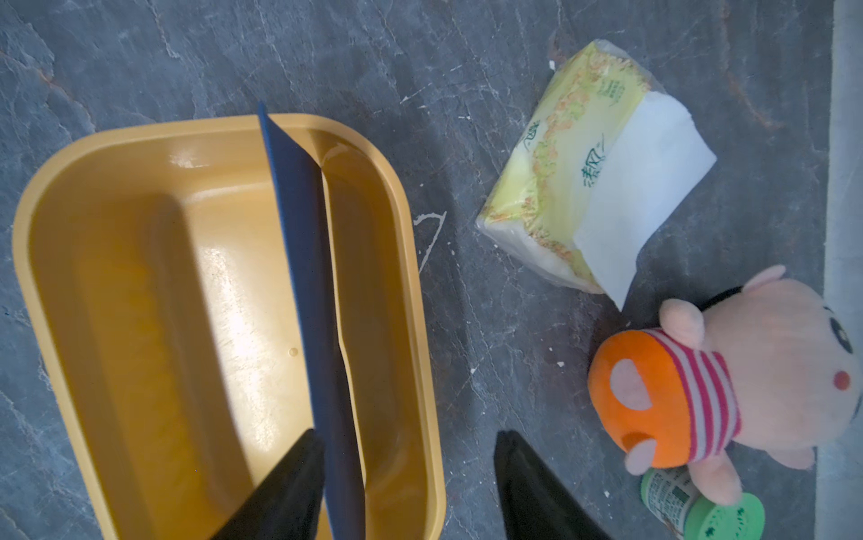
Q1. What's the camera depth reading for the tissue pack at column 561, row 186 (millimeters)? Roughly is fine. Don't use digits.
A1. One hundred eighty-two millimetres

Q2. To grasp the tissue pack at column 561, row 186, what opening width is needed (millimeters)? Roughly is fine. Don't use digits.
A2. One hundred fourteen millimetres

